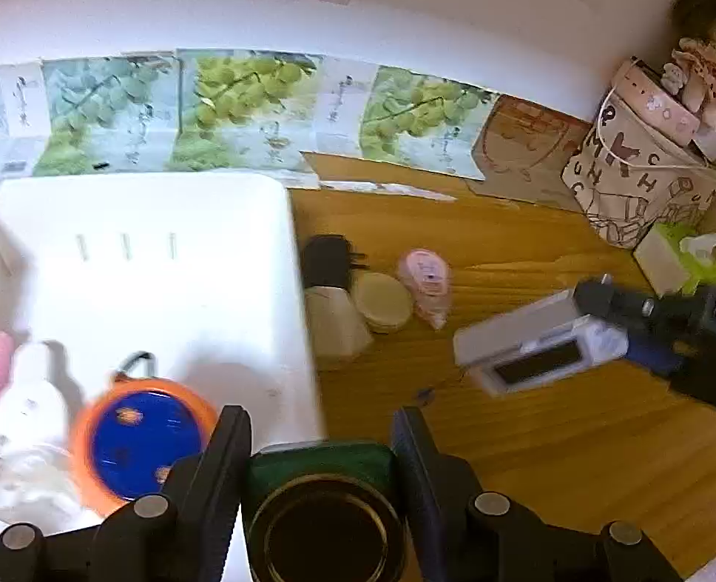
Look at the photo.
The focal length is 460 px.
Question: Find the depth of the beige block at [338, 318]. (in inches)
Answer: 12.8

Question: Straight-line distance, the black plug at [326, 261] to the beige block at [338, 318] in inches?
Answer: 2.1

Question: What is the true 3D distance from the pink dispenser at [424, 278] to the dark green jar at [322, 518] in inches?
Answer: 12.3

Question: Which would the camera see as farther away: the wooden desk at [538, 437] or the spot at [516, 266]?
Answer: spot at [516, 266]

Question: What's the straight distance from the spot at [66, 295] over to the white bin at [140, 281] in inches?
Answer: 2.4

Question: From the camera's point of view, which is nearer: the spot at [541, 321] or the dark green jar at [322, 518]?
Answer: dark green jar at [322, 518]

Question: For this image, determine the depth of the cream round compact at [380, 301]. (in inches)
Answer: 14.0

